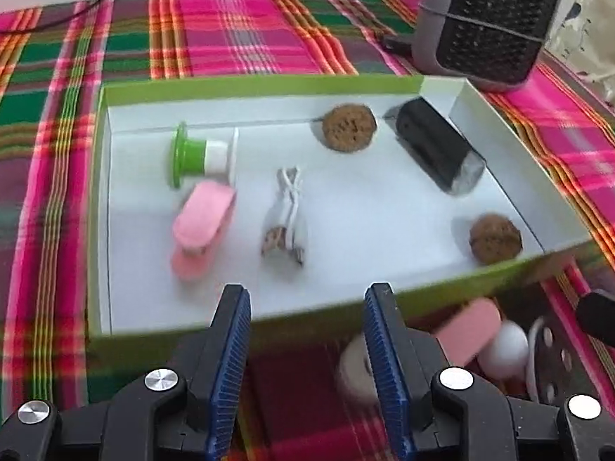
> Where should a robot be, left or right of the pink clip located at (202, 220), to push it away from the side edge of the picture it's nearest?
Left
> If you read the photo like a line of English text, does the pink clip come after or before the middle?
Before
